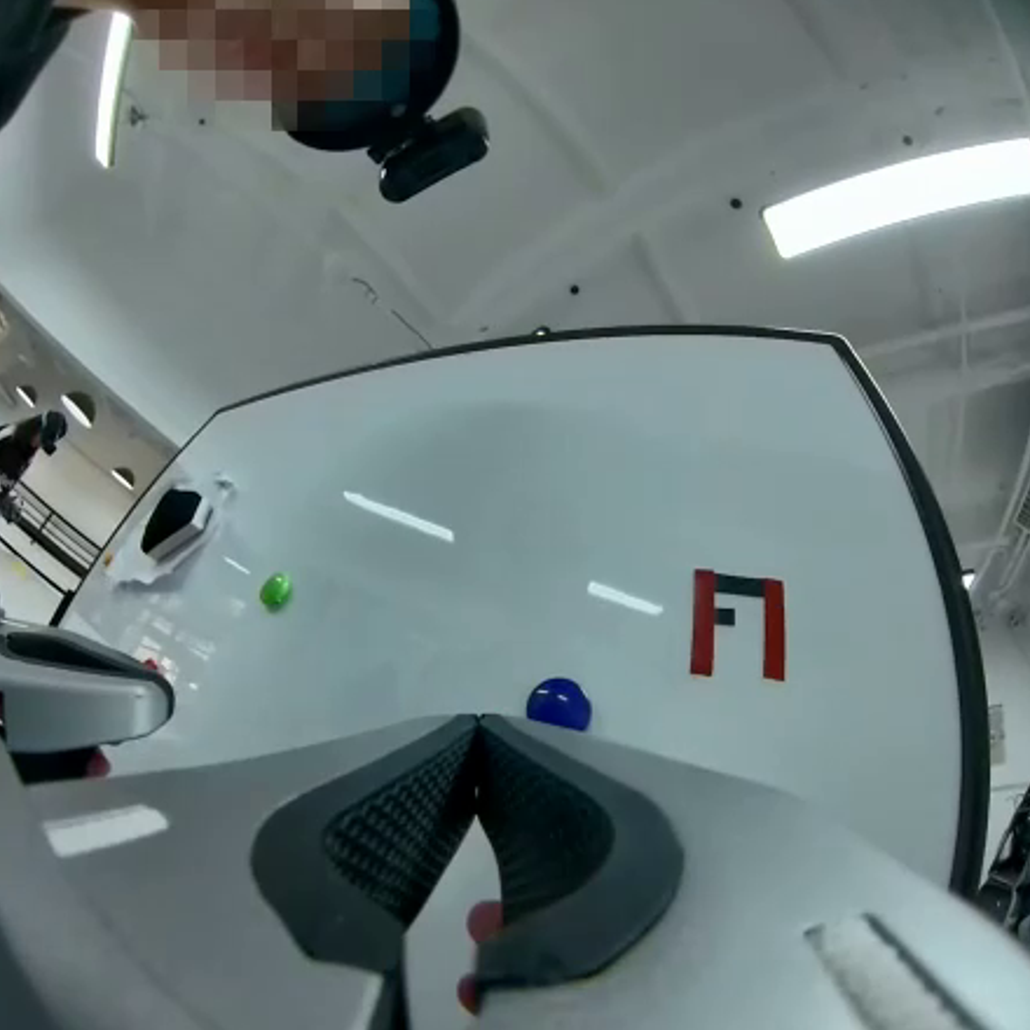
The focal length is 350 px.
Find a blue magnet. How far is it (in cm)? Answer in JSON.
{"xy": [558, 703], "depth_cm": 15.2}
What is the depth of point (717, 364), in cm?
26.8
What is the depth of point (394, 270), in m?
2.254
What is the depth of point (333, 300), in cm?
212.0
